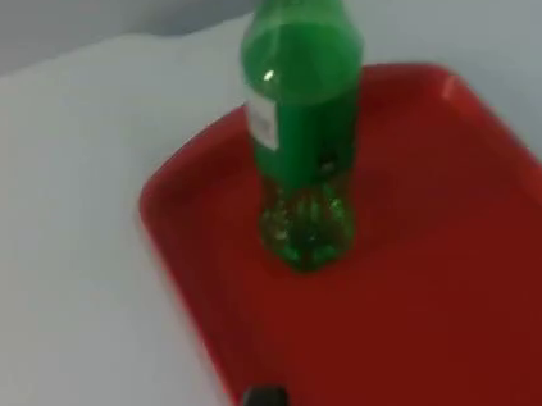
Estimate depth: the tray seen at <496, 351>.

470 millimeters

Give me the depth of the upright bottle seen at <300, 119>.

386 millimeters

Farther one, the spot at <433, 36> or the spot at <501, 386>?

the spot at <433, 36>

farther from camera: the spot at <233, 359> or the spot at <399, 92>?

the spot at <399, 92>

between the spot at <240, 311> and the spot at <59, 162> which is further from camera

the spot at <59, 162>

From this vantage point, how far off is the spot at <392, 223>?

532 millimeters

